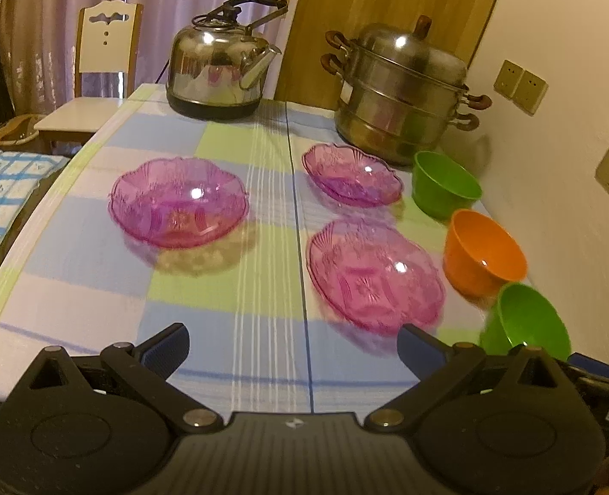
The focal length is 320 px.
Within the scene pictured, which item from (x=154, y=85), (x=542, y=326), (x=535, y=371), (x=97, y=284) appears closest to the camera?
(x=535, y=371)

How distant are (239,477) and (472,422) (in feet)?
0.156

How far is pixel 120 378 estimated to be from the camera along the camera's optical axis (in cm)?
7.1

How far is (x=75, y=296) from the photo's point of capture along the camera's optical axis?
11.06 inches

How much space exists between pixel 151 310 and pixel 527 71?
2.784ft

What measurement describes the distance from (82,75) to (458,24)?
175.8cm

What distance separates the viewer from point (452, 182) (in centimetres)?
60.1

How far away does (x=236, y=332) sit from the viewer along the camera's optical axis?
31.5 cm

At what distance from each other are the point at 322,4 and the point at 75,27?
4.715 ft

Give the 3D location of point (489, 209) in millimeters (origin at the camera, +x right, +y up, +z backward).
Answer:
(440, 89, -664)

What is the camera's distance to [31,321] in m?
0.241

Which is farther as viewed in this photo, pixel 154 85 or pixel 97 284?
pixel 154 85

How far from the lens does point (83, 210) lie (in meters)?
0.364

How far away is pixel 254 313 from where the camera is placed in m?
0.339

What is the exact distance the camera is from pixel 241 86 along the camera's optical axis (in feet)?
1.918

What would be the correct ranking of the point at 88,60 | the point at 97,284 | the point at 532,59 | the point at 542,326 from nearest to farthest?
the point at 97,284
the point at 542,326
the point at 532,59
the point at 88,60

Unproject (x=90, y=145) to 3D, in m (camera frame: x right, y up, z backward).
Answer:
(-0.388, 0.188, -0.468)

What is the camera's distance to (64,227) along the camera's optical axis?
1.101 feet

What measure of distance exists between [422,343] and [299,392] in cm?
20.7

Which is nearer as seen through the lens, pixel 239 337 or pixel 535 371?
pixel 535 371

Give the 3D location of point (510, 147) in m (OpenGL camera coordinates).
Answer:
(0.477, 0.231, -0.603)

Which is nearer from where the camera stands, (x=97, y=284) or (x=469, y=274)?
(x=97, y=284)

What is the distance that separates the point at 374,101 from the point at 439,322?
43.9 centimetres
